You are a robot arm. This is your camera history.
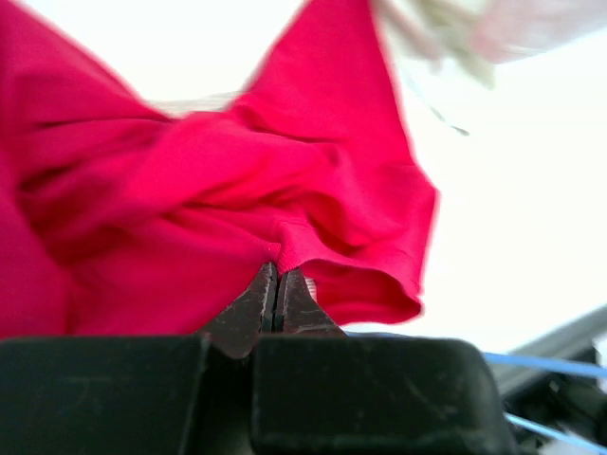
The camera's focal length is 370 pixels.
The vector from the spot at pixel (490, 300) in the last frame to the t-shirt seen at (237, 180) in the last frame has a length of 0.34 metres.
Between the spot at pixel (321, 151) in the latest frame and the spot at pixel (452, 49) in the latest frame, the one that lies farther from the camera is the spot at pixel (452, 49) in the latest frame.
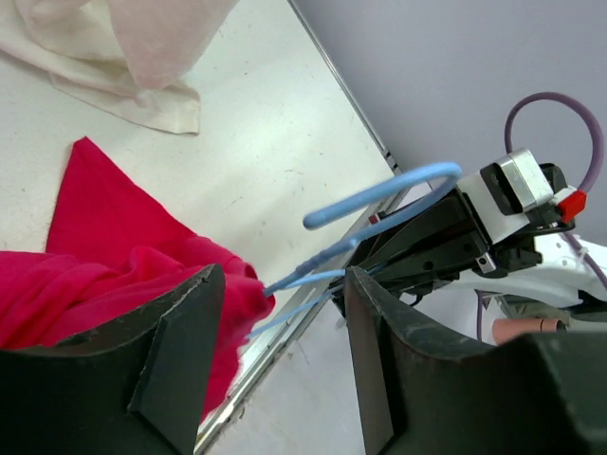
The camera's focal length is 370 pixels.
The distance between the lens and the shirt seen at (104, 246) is 0.39 metres.
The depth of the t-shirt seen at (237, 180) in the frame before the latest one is 0.23 metres.
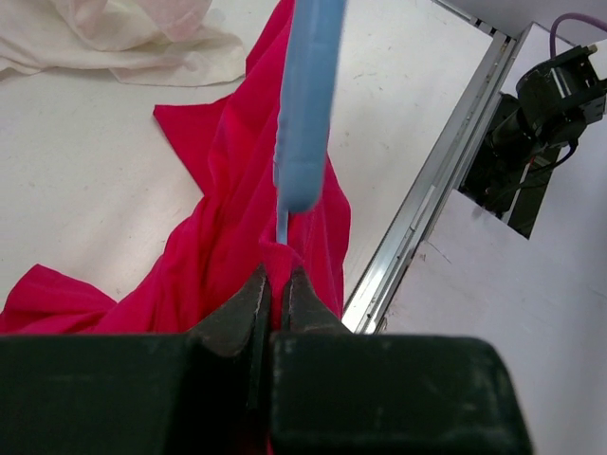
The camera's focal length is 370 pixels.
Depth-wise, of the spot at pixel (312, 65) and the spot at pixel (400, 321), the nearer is the spot at pixel (312, 65).
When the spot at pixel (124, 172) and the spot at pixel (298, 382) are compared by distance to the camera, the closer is the spot at pixel (298, 382).
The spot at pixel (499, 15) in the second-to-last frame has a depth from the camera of 0.58 metres.
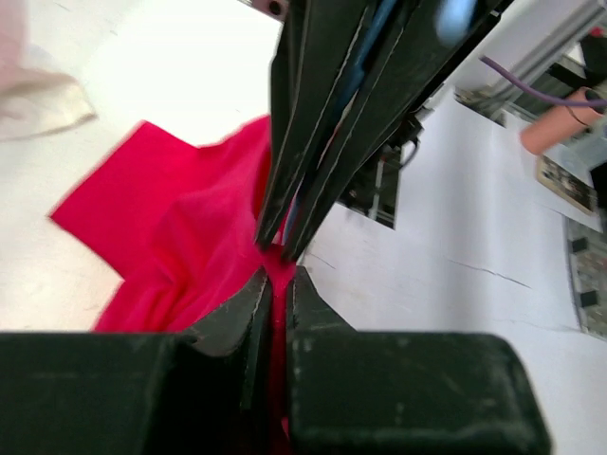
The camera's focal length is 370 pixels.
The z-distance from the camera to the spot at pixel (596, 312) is 0.64 metres.
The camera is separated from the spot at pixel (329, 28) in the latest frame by 0.09 metres.
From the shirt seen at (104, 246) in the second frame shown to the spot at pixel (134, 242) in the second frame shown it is 0.03 metres.
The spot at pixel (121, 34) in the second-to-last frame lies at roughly 0.44 metres from the camera.
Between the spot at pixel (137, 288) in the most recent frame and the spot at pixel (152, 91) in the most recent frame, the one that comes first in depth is the spot at pixel (137, 288) in the most recent frame.
